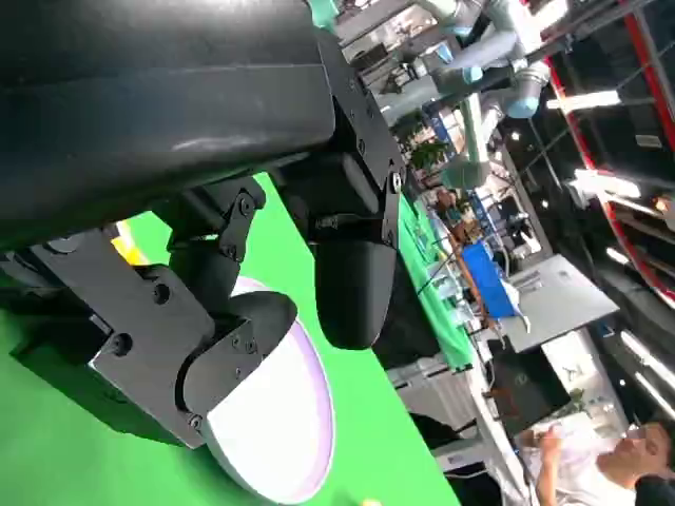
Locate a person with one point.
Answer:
(591,453)

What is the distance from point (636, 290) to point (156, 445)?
640.4cm

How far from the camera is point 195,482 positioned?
0.882 ft

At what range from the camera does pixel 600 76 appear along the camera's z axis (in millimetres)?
4491

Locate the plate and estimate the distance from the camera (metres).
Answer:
(285, 421), 0.388 metres

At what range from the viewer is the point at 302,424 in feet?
1.32

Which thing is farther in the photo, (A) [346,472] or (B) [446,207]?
(B) [446,207]

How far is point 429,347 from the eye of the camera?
3.750 feet

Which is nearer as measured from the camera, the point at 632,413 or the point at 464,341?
the point at 464,341

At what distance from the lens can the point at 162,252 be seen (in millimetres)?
354

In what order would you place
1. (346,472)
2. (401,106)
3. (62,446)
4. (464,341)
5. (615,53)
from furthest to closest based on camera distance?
(615,53) → (401,106) → (464,341) → (346,472) → (62,446)

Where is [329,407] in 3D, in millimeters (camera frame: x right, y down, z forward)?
(-14, 157, 425)

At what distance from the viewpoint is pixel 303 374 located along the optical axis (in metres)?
0.44

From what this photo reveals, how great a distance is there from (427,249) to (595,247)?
534.4cm

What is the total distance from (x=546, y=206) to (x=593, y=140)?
3.196 ft

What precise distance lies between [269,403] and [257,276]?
156 millimetres

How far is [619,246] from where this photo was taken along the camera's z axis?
549.9cm

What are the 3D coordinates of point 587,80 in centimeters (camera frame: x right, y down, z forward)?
(280.9, -200.6, 471.4)

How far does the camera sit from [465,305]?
116.9 cm
